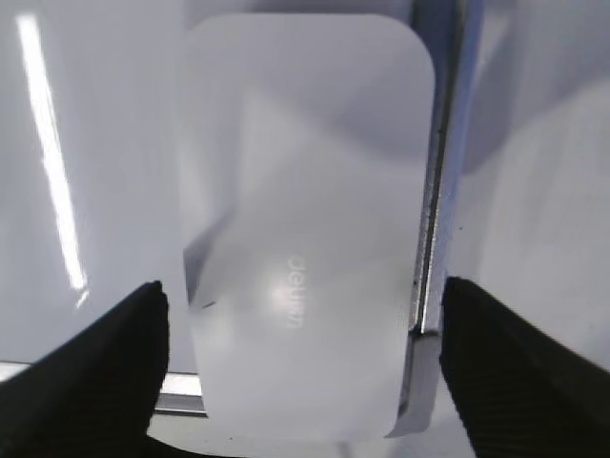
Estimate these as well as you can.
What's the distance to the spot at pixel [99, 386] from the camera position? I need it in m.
0.083
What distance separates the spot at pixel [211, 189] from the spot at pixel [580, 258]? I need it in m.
0.130
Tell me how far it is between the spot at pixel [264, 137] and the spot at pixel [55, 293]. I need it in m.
0.116
